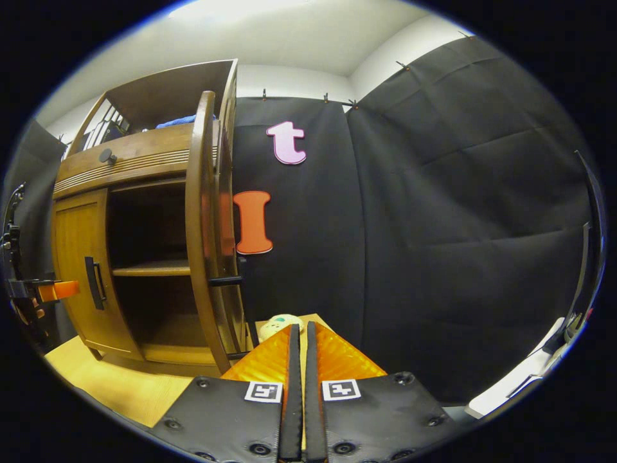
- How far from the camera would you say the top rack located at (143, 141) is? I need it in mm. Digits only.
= 346
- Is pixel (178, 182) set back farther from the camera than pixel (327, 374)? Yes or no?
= Yes
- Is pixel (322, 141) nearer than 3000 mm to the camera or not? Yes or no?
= Yes
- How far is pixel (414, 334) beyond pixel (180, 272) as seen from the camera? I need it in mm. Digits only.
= 373
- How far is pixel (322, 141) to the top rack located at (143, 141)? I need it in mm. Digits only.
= 1043
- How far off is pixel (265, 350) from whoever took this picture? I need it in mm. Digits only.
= 98
